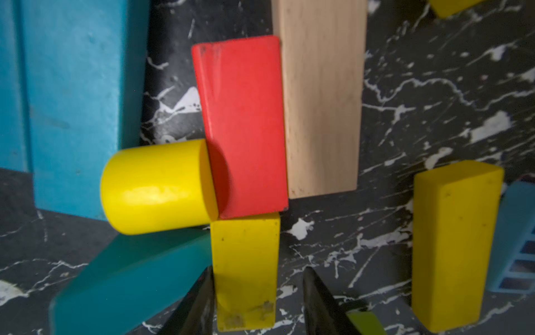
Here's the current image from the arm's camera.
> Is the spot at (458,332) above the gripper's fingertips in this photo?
No.
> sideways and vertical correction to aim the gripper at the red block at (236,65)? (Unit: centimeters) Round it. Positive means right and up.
[-1, 9]
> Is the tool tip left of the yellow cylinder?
No.
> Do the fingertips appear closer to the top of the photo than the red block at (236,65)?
No.
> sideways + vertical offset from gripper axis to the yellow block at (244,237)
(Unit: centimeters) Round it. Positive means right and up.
[-1, 3]
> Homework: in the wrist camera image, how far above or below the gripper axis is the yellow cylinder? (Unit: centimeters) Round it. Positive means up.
6
